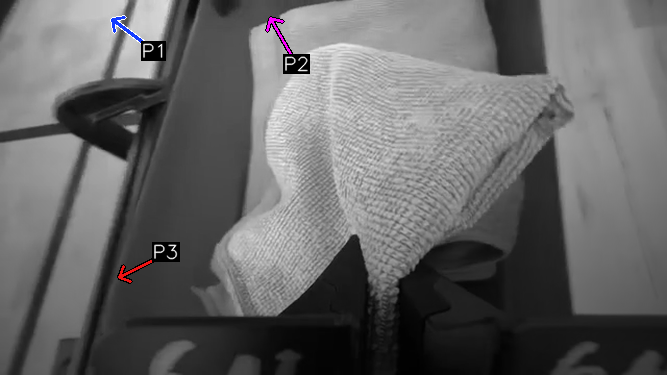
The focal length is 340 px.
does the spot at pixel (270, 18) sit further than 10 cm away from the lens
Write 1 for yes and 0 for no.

1

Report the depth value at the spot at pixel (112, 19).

196.4 cm

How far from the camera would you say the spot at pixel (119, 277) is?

15.6 cm

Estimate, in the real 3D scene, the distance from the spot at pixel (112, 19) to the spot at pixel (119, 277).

242.0 cm

